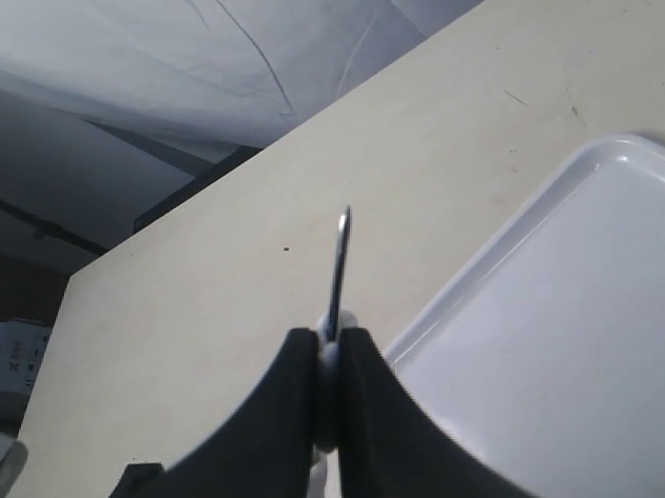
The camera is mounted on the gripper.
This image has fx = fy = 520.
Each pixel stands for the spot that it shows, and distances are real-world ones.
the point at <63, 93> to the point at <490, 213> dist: 752mm
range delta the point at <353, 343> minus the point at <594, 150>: -245mm
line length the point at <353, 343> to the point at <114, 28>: 756mm
